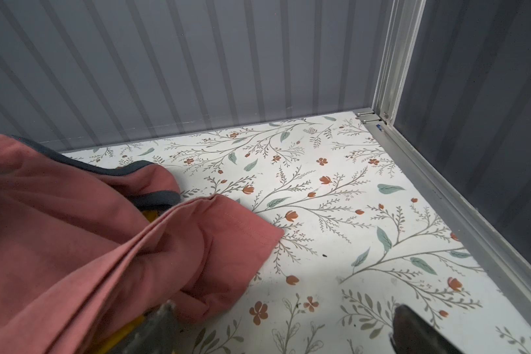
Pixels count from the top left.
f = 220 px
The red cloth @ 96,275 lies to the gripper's left.
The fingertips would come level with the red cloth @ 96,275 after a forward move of 13 mm.
